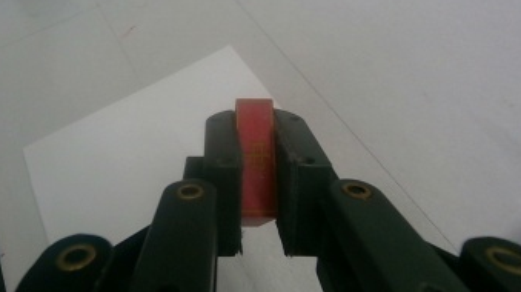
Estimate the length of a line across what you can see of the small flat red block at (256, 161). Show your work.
Physical size ≈ 3.7 cm
Edges: (254, 98), (258, 224)
Size in the image = √((258 − 254)² + (224 − 98)²) = 126 px
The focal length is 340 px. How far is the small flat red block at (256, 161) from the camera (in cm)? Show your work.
Distance from the camera = focal length × physical size / size in the image = 340 × 3.7 / 126 = 10.0 cm
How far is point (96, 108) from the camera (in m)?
0.214
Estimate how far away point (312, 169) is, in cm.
7.4
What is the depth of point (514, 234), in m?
0.159
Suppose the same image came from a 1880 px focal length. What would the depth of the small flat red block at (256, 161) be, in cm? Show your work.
Distance from the camera = focal length × physical size / size in the image = 1880 × 3.7 / 126 = 55.2 cm
